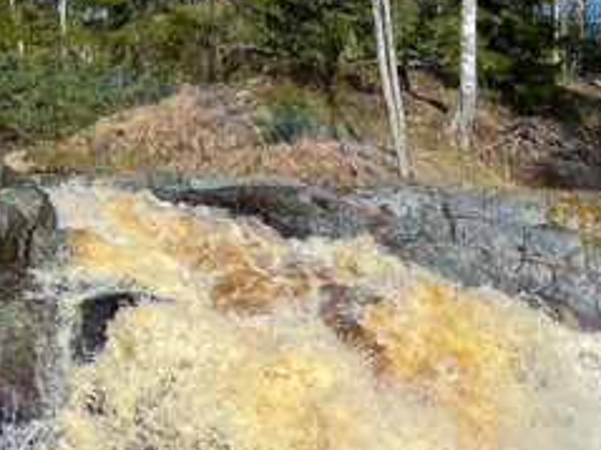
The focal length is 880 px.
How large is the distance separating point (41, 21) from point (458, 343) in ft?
46.1

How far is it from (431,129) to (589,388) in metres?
10.0

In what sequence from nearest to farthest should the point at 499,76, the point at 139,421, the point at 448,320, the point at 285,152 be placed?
the point at 139,421 < the point at 448,320 < the point at 285,152 < the point at 499,76

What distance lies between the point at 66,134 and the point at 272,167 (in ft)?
13.2

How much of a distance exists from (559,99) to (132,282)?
15327mm

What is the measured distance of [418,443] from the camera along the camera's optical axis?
8.36m

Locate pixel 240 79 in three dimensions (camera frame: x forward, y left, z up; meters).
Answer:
(19.55, 1.13, 2.99)

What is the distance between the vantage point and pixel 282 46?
19.6 metres

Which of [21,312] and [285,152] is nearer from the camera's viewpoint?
[21,312]

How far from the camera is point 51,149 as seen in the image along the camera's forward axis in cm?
1663

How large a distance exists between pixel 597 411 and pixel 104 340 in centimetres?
536

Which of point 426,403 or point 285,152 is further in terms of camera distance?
point 285,152

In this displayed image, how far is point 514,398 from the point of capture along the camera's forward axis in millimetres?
9252

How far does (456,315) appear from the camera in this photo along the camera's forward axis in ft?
32.9

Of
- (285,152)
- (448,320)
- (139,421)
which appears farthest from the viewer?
(285,152)

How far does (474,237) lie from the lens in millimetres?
11837

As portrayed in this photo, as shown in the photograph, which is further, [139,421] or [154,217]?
[154,217]

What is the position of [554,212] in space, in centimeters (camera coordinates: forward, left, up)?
(1223, -360, 21)

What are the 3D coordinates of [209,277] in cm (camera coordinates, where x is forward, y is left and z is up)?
(1038, 97, -62)

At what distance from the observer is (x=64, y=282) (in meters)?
9.97

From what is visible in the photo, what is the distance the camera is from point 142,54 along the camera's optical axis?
20193 millimetres

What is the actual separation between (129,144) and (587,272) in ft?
29.0

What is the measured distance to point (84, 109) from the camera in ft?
56.8
